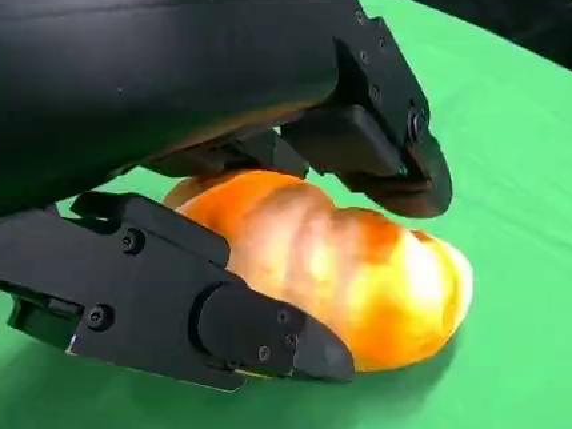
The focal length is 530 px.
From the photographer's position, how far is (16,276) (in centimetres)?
7.8

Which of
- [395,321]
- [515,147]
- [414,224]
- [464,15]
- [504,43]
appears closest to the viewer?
[395,321]

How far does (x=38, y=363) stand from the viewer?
0.521ft

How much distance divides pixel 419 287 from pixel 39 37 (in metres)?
0.116

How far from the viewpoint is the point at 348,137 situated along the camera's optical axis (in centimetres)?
12.0

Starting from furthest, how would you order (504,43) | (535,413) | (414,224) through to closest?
(504,43), (414,224), (535,413)

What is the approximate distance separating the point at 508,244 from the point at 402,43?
9.98 inches

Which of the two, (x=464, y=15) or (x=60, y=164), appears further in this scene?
(x=464, y=15)

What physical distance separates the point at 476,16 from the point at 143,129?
82.8 cm

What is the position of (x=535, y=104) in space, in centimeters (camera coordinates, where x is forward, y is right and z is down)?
(38.6, 19.0, -8.5)

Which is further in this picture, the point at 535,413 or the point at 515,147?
the point at 515,147

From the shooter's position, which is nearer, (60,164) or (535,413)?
(60,164)

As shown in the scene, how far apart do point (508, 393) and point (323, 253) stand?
0.293 ft

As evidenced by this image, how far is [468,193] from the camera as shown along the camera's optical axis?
269 mm

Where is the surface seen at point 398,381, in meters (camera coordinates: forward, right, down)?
(0.169, 0.037, 0.056)

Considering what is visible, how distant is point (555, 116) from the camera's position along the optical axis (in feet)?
1.226

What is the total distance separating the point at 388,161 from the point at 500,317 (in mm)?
110

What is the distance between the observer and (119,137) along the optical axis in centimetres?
6.4

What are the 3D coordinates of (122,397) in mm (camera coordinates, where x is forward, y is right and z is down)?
(153, -46, 53)

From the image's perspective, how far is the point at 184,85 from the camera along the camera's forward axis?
67 millimetres

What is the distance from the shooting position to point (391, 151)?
0.125 metres

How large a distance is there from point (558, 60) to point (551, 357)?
71.8 cm

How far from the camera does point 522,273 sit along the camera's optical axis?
0.223m
